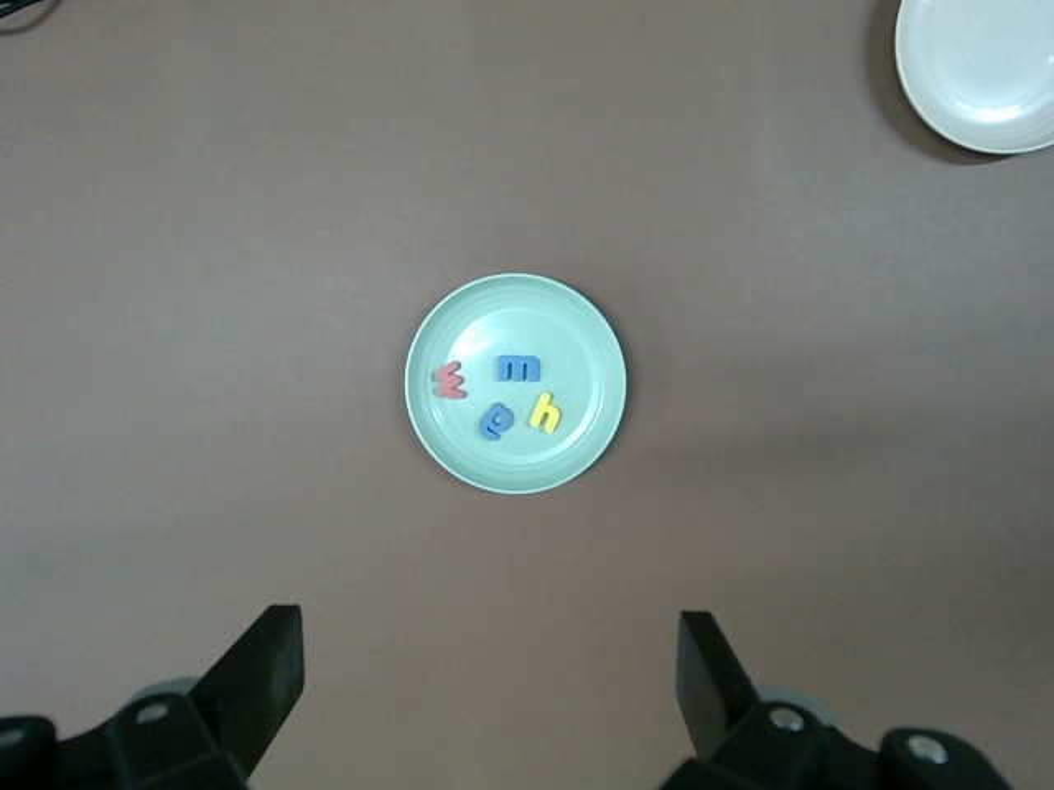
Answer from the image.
- Tell me the distance from the viewpoint to the green plate seen at (514, 384).
[A] 89 cm
[B] 60 cm
[C] 198 cm
[D] 133 cm
- B
- Tell me the distance from the viewpoint to the cream plate seen at (985, 65).
[A] 39 cm
[B] 55 cm
[C] 109 cm
[D] 77 cm
- B
- Planning a pinch grasp on the green plate seen at (514, 384): how wide is it?
[A] 35 cm
[B] 12 cm
[C] 20 cm
- C
